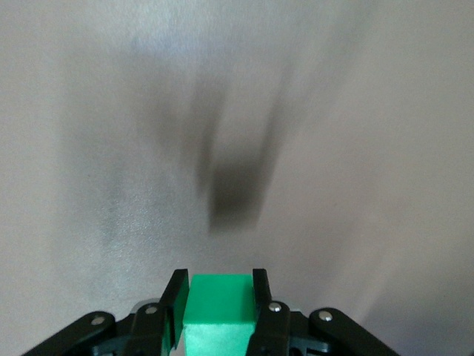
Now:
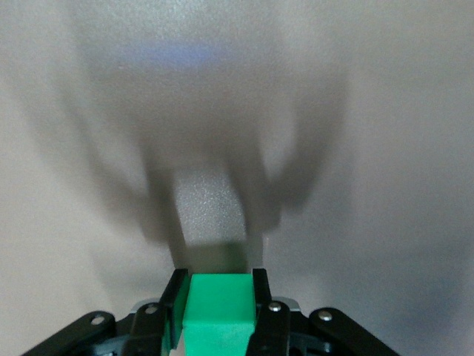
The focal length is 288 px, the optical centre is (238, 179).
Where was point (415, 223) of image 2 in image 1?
out of view
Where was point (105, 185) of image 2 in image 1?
hidden
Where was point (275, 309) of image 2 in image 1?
on the gripper
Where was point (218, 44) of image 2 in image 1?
hidden
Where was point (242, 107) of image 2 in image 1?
hidden
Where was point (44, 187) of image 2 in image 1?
[34, 336]
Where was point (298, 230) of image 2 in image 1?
out of view
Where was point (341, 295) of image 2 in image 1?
out of view
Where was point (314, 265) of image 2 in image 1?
out of view
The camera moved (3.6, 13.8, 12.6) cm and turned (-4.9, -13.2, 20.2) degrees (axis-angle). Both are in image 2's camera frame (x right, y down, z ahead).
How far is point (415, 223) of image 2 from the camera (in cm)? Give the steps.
Same point in image 1: out of view, so can't triangulate
Estimated depth: about 17.2 cm
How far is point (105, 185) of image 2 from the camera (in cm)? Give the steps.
Same point in image 1: hidden, so can't triangulate
Estimated depth: about 13.9 cm
